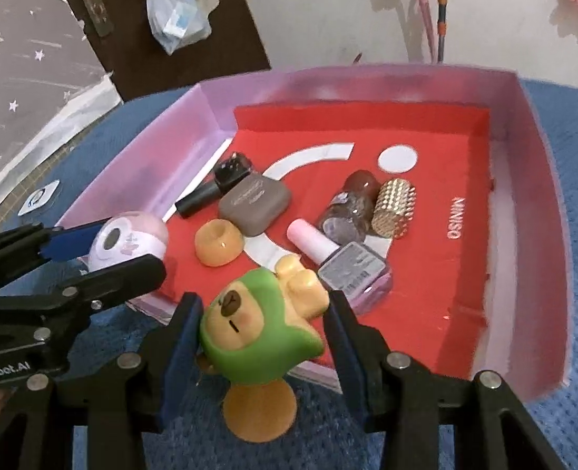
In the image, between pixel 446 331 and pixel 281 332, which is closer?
pixel 281 332

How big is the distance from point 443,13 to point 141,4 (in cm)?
99.8

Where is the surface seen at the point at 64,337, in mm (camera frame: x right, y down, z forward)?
(-82, 40, 94)

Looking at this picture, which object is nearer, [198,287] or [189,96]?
[198,287]

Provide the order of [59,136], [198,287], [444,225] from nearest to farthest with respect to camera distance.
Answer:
1. [444,225]
2. [198,287]
3. [59,136]

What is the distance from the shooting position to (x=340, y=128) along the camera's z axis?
0.288 m

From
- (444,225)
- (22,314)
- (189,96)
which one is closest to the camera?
(22,314)

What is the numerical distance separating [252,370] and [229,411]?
6.7cm

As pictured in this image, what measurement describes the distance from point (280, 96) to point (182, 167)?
0.425 feet

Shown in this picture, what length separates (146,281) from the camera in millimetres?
143

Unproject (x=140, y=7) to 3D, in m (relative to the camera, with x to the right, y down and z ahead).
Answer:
(-0.462, -0.726, 0.763)

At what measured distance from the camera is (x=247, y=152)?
31.8cm

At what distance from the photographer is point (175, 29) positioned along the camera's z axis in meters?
0.799

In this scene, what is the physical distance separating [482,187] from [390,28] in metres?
1.212

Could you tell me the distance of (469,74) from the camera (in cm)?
19.9

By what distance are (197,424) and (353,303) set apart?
4.45 inches

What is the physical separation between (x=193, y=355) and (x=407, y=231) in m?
0.157

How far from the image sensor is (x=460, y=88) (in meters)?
0.212

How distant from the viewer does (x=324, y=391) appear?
0.156 meters

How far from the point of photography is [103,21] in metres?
0.673

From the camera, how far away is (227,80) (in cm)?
30.3

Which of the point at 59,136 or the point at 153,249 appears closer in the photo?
the point at 153,249

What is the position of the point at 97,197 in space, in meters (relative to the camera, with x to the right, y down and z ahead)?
(-0.164, -0.031, 0.242)
